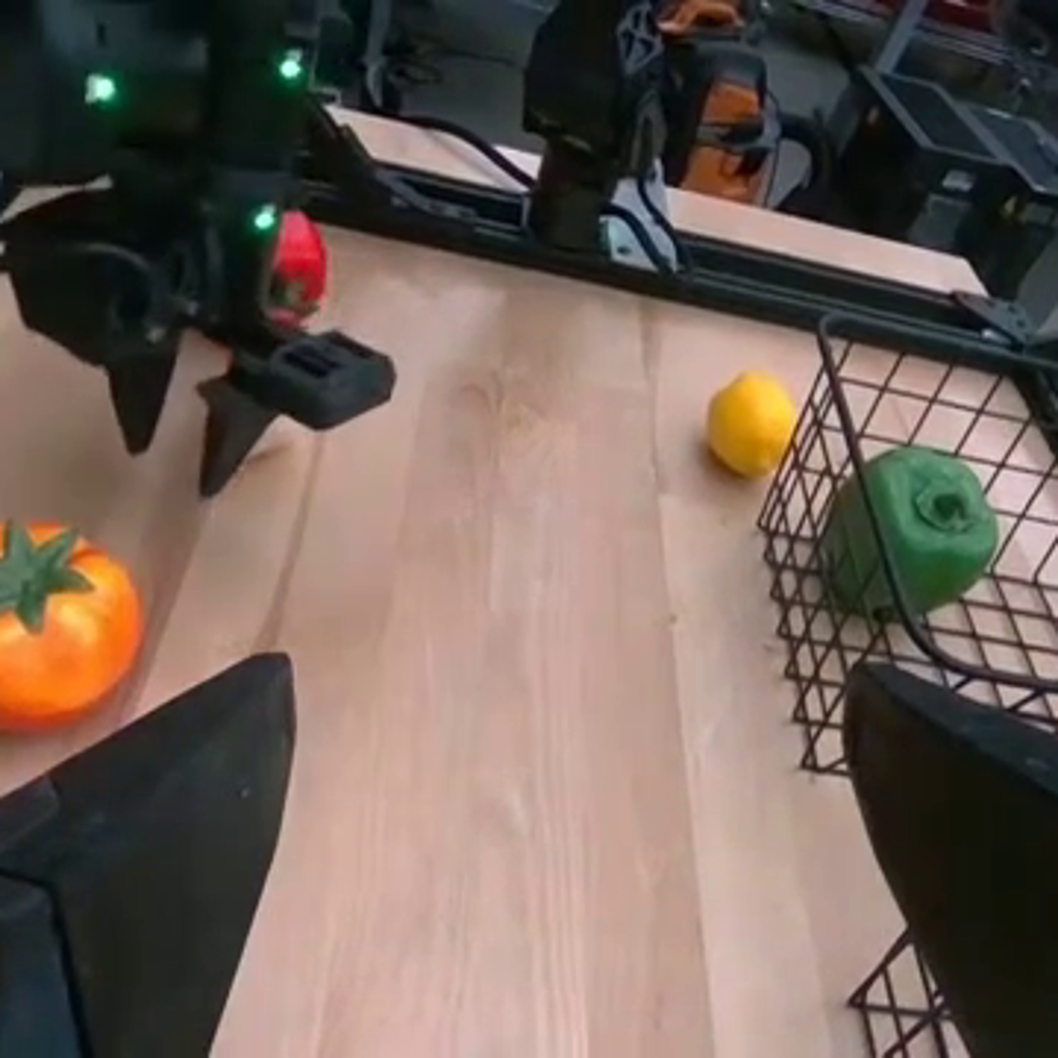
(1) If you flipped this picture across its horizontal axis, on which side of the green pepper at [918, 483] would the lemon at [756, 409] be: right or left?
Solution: left
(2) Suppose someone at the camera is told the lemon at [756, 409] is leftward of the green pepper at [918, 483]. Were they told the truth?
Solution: yes
